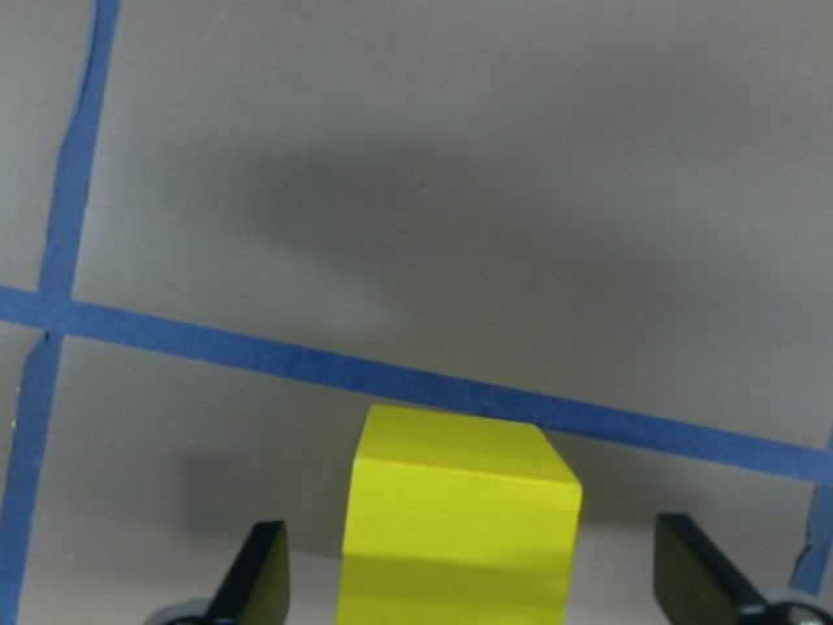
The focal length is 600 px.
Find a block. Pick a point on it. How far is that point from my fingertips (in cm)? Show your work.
Where the fingertips would meet: at (466, 531), depth ≈ 16.0 cm
Block: at (464, 507), depth ≈ 12.4 cm
Forward = object depth − fingertip depth = 12.4 − 16.0 = -3.6 cm
Right of the fingertips ≈ -0.3 cm
Down from the fingertips ≈ -1.8 cm
Straight-line distance = √(forward² + right² + down²) = √((-3.6)² + (-0.3)² + (-1.8)²) = 4.0 cm
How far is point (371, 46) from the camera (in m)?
0.17
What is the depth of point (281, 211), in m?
0.17
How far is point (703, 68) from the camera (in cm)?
17.1
